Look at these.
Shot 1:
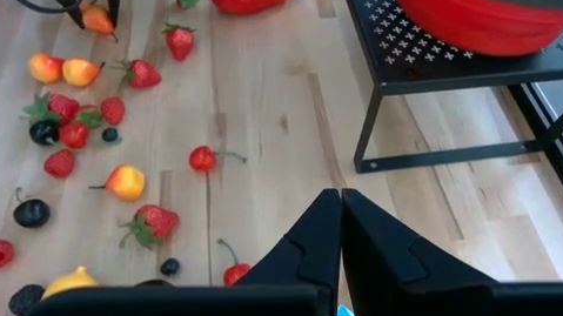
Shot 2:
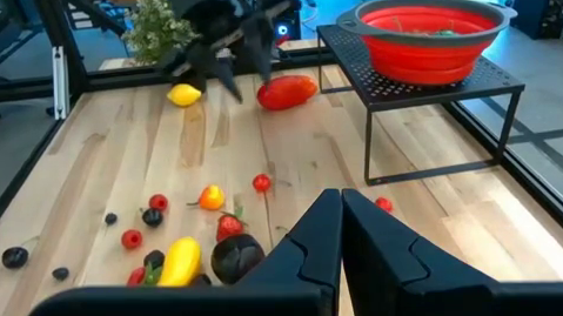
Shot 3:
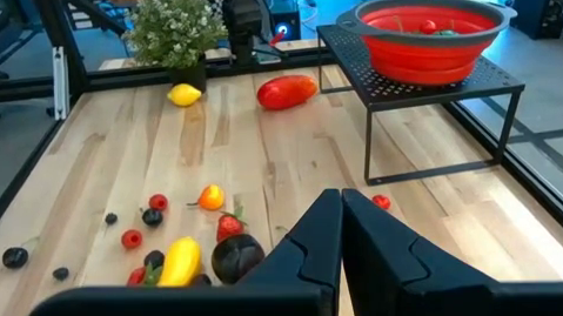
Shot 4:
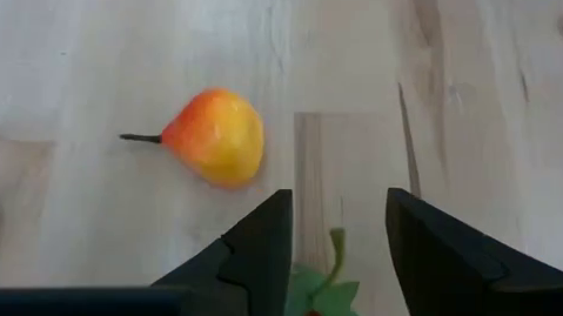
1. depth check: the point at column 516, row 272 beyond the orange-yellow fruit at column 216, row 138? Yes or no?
No.
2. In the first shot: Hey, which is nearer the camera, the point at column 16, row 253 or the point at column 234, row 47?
The point at column 16, row 253.
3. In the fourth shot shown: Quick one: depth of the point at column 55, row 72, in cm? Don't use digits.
Fifteen centimetres.
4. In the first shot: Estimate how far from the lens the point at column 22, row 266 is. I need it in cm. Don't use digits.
Thirty-three centimetres.
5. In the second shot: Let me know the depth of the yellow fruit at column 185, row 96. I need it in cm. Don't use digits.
Seventy-seven centimetres.
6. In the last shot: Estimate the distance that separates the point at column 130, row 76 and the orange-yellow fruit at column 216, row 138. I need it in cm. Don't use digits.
Six centimetres.
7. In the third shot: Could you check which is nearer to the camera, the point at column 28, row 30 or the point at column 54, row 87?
The point at column 54, row 87.
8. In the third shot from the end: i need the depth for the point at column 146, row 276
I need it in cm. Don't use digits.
Forty-two centimetres.
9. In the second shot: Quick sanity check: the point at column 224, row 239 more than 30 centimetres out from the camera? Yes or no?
Yes.
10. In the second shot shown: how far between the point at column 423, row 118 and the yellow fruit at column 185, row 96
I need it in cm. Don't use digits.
Forty-six centimetres.
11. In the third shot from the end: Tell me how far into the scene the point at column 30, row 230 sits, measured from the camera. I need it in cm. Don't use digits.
Fifty-three centimetres.
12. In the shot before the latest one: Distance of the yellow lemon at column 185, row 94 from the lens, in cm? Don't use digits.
Seventy-six centimetres.
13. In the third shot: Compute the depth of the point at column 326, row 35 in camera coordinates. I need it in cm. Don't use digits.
Sixty-seven centimetres.
